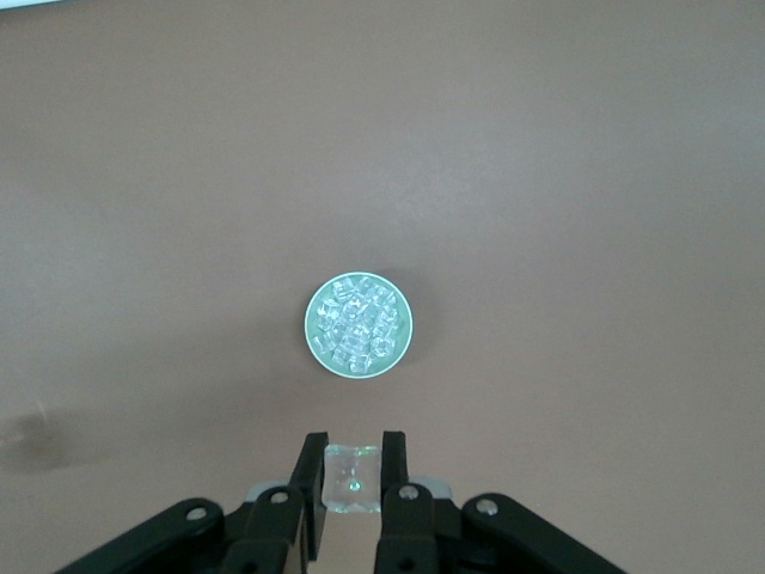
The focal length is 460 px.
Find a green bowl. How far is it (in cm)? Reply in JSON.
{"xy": [386, 364], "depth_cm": 58.0}
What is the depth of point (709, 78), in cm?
60.2
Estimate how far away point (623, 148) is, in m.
0.609
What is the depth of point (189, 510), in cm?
10.7
